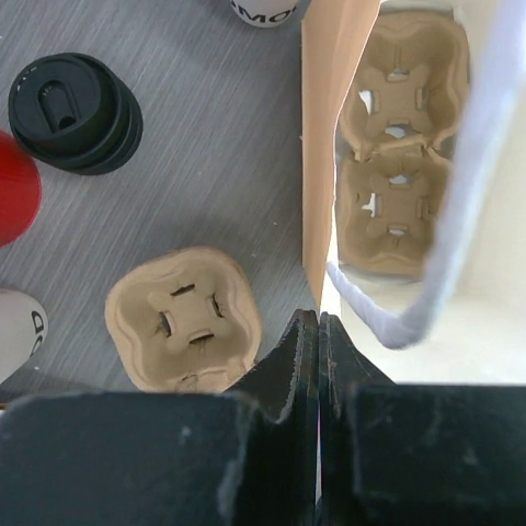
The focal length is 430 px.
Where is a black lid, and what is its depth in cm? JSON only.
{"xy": [76, 117], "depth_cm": 31.2}
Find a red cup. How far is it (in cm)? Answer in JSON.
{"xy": [8, 181], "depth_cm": 31.2}
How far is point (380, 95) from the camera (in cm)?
38.0
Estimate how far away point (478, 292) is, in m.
0.319
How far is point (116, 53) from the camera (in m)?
0.356
